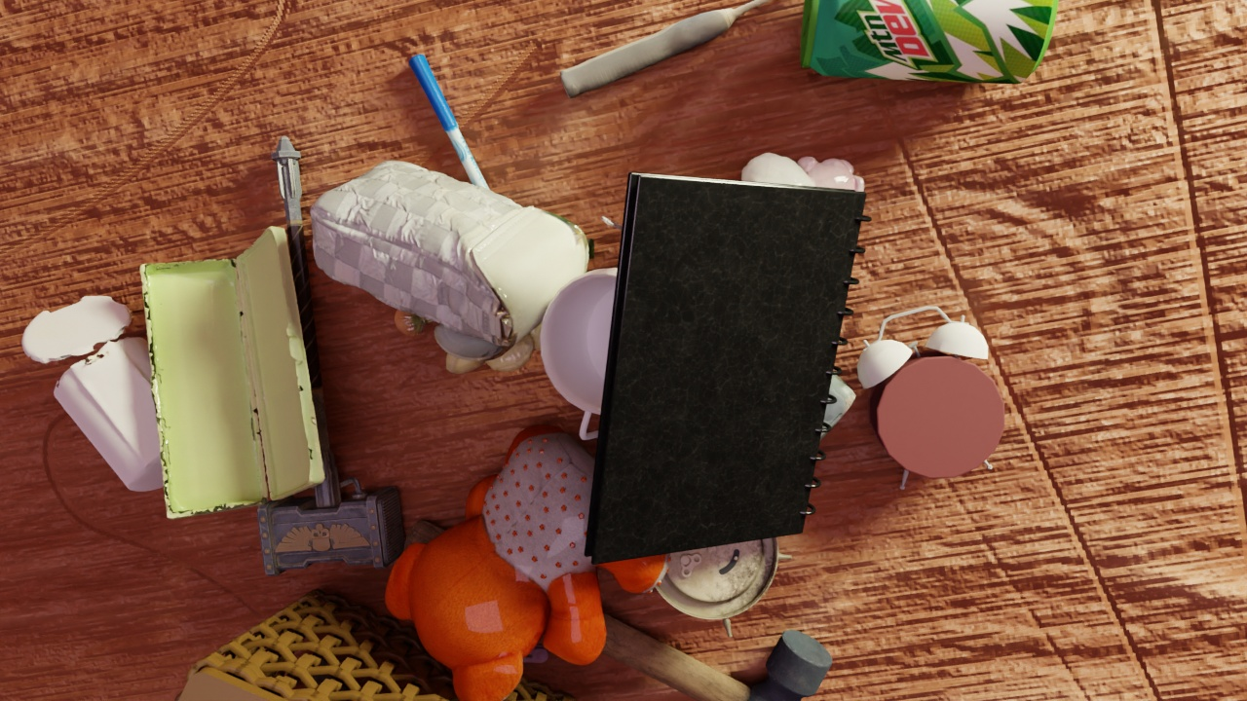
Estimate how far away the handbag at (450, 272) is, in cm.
61.4
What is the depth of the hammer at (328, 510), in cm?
66.9
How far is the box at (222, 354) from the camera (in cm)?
63.7
